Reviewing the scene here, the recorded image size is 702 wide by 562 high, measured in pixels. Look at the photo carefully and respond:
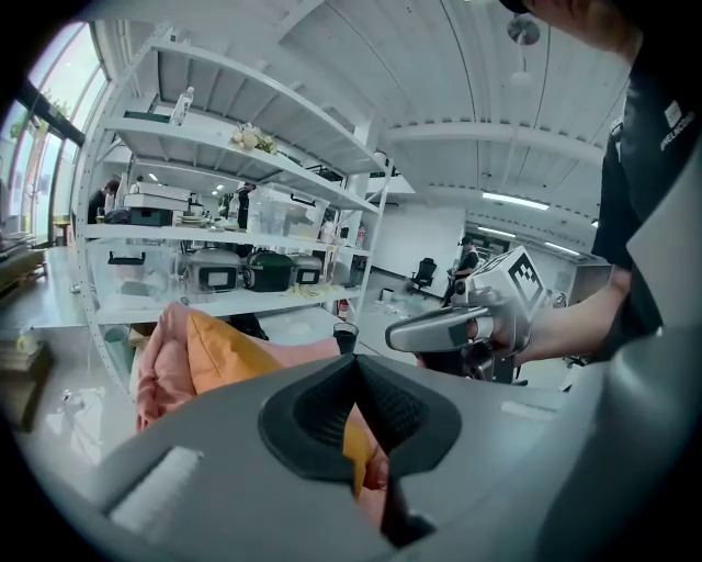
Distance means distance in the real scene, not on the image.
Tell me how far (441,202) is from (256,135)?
4.703 meters

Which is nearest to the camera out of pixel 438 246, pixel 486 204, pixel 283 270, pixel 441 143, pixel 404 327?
pixel 404 327

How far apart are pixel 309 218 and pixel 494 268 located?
105.8 cm

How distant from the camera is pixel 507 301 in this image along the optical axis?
13.2 cm

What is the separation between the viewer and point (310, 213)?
1.021 meters

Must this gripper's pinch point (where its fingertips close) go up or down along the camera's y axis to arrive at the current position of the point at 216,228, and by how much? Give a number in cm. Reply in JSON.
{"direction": "up", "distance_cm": 26.1}

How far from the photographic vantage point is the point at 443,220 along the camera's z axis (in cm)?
417.5

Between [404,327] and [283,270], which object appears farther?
[283,270]

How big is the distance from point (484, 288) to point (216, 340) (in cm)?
40.1

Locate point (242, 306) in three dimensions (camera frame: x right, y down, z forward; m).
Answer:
(-0.621, 0.178, 0.819)

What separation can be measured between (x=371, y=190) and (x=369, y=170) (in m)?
2.936

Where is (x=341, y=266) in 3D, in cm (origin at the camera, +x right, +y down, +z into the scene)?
(-12.3, -9.3, 169.6)

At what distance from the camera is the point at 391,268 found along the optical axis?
200.81 inches

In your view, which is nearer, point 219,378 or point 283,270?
point 219,378

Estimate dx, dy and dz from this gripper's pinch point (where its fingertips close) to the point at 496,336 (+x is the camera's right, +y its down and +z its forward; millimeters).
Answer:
(151, 15, 34)

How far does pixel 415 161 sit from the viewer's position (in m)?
2.659

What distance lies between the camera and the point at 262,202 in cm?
88.5

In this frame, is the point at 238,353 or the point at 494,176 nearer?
the point at 238,353

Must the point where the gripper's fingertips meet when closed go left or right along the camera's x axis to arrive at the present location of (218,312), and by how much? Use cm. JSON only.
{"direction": "left", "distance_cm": 70.8}

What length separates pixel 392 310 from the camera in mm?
2993

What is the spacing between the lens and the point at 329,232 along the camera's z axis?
1179mm

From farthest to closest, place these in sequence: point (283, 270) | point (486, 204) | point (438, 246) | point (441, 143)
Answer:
point (438, 246) → point (486, 204) → point (441, 143) → point (283, 270)

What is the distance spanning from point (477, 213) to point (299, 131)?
5.063 metres

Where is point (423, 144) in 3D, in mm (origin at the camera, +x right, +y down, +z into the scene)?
(1088, -2029, 2054)

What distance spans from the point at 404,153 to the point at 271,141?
2.605 m

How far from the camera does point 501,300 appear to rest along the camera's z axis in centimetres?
14.1

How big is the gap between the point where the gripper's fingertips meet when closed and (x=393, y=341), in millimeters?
56
